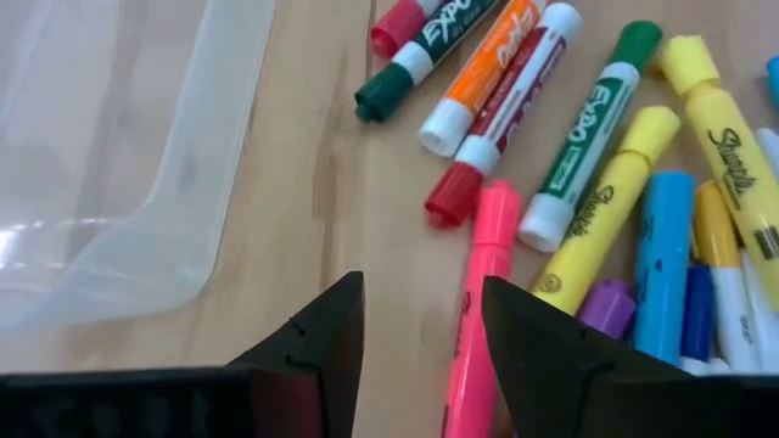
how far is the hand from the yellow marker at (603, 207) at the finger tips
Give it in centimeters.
9.2 cm

